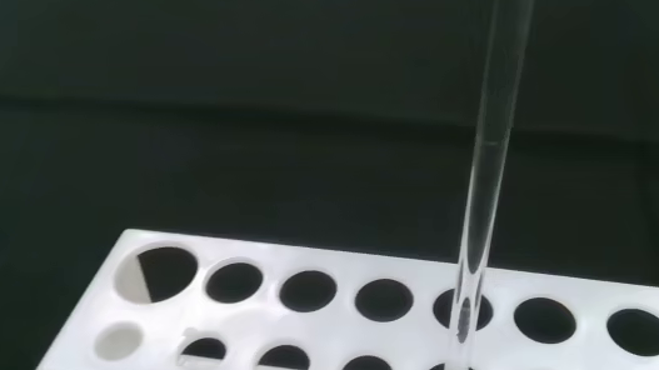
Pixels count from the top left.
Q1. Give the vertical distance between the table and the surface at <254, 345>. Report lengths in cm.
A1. ~8.9 cm.

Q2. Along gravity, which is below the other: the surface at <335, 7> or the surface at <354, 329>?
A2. The surface at <335, 7>.

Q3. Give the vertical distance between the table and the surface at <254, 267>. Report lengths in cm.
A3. ~8.5 cm.

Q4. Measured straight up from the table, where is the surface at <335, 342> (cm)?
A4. ~8.9 cm.

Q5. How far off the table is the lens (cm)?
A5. ~30.5 cm.

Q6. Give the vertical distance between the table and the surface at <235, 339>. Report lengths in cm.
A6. ~8.9 cm.

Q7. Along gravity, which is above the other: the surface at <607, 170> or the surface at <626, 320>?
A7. The surface at <626, 320>.

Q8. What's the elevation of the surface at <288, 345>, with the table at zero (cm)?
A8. ~8.5 cm.

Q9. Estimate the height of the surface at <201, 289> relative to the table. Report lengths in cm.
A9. ~8.9 cm.

